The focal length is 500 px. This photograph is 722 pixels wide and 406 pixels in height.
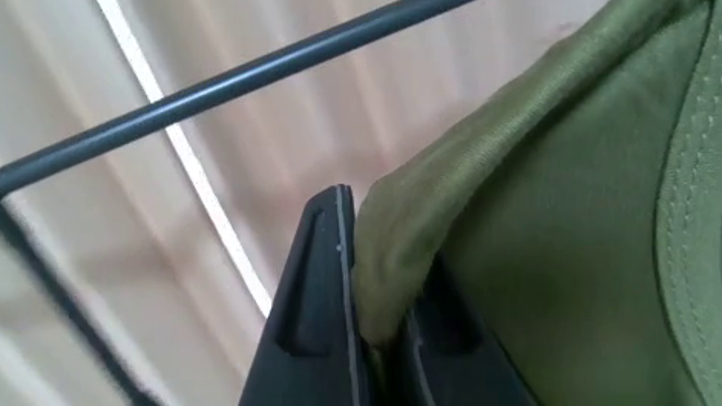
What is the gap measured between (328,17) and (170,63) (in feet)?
0.713

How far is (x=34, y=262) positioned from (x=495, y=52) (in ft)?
2.097

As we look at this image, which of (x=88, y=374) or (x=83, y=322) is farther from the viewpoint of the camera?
(x=88, y=374)

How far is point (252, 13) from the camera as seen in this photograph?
2.130ft

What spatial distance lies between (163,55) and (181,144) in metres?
0.119

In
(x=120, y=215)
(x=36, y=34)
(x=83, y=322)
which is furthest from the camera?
(x=120, y=215)

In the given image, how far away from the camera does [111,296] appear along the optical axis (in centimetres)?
77.3

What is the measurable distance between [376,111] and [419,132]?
0.076 m

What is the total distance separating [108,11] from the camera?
60.0 centimetres

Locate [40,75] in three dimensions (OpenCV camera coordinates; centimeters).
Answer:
(-41.1, -16.4, 61.9)

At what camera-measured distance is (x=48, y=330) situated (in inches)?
30.67

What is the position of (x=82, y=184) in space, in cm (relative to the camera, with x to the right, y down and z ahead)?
(-40.5, -2.7, 70.0)

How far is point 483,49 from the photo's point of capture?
0.741m

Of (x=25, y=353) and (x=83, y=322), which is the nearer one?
(x=83, y=322)

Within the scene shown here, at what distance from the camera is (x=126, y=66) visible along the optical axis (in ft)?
2.052

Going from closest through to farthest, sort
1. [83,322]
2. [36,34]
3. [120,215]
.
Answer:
[83,322] → [36,34] → [120,215]

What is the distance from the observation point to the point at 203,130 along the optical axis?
689 millimetres

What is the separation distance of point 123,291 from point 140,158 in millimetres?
237

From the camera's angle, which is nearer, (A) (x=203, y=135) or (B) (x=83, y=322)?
(B) (x=83, y=322)

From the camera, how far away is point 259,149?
741 mm

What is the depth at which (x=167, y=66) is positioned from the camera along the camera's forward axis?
64.3 cm

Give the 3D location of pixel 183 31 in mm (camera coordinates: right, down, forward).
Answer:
(-229, -221, 641)

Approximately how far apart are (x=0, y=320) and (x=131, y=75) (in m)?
0.460
